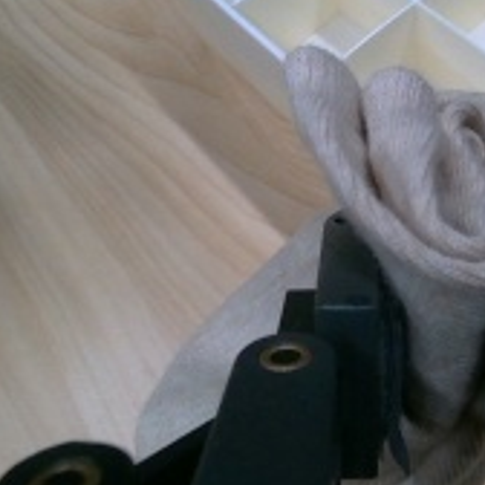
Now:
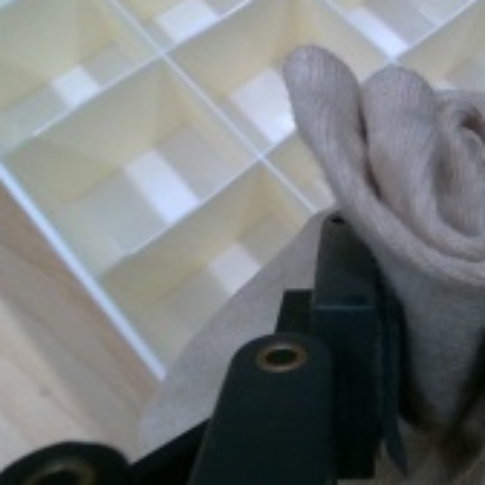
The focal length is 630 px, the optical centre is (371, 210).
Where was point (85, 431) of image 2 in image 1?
hidden
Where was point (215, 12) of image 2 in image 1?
out of view
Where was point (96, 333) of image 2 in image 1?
hidden
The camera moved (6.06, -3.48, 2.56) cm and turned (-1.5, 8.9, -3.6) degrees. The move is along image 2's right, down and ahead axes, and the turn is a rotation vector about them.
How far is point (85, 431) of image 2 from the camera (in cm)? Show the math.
Match in image 1: hidden, so can't triangulate
Depth by eye ≈ 22.4 cm
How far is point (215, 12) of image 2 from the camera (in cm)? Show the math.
Match in image 1: out of view, so can't triangulate
Depth by eye ≈ 29.9 cm
